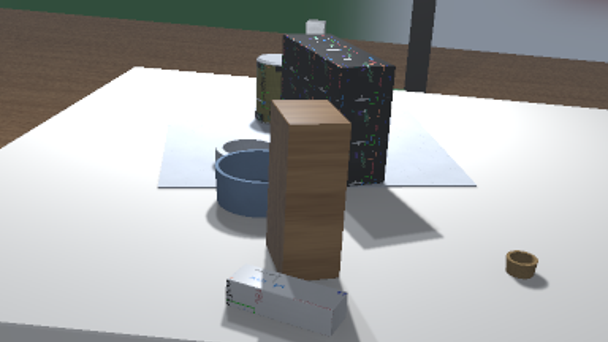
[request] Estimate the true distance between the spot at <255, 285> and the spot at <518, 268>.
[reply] ~0.29 metres
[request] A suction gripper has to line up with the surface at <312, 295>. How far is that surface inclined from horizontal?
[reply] ~1 deg
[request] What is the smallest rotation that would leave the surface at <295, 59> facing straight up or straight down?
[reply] ~90 deg
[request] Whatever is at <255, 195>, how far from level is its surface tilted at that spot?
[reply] ~86 deg
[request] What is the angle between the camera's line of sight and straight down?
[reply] ~69 deg
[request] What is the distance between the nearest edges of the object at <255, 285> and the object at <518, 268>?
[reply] ~0.21 metres
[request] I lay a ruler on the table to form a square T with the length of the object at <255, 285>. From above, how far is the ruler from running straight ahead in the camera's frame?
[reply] ~26 deg
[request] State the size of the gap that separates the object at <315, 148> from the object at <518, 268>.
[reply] ~0.19 metres
